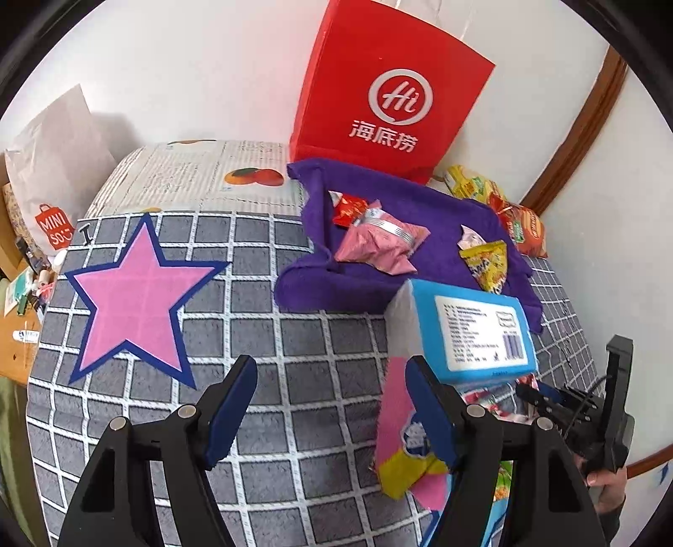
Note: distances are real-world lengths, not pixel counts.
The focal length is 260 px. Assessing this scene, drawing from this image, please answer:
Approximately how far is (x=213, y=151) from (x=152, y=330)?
300 mm

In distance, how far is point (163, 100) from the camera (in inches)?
10.39

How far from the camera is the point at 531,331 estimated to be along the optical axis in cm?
30.6

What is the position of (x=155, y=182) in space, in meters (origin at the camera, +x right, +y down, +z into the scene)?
(-0.238, -0.148, 0.267)

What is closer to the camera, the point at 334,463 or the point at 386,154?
the point at 334,463

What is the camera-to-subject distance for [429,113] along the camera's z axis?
0.270 meters

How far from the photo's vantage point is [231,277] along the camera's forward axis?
22.5 cm

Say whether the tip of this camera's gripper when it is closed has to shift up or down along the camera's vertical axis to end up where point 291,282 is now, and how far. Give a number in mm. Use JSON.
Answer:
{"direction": "up", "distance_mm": 42}

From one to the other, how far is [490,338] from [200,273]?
268 mm

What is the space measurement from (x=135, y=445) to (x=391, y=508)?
18.7 cm

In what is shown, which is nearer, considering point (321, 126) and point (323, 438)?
point (323, 438)

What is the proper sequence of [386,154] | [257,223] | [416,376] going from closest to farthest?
1. [416,376]
2. [257,223]
3. [386,154]

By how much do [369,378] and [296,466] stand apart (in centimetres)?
9.5

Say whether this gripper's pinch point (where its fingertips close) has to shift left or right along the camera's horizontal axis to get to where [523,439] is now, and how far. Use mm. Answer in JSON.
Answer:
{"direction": "right", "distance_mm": 63}

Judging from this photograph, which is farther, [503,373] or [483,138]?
[483,138]

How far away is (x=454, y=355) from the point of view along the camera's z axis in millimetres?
176

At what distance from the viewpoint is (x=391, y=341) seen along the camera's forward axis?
224mm

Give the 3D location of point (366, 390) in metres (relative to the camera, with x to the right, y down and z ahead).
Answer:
(0.028, 0.081, 0.202)

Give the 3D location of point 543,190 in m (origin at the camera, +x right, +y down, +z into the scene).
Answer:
(0.619, -0.296, 0.524)

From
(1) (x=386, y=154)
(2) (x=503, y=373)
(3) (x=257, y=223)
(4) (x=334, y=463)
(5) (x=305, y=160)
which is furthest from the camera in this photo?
(1) (x=386, y=154)

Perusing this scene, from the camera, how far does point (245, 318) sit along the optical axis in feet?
0.683

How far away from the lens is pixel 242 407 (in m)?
0.090

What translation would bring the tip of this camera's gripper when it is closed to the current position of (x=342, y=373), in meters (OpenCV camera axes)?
(0.009, 0.033, 0.075)

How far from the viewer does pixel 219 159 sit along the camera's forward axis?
0.325 meters

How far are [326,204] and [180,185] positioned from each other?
0.643ft

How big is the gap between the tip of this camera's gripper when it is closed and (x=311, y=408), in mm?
76

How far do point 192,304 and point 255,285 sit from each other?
0.198ft
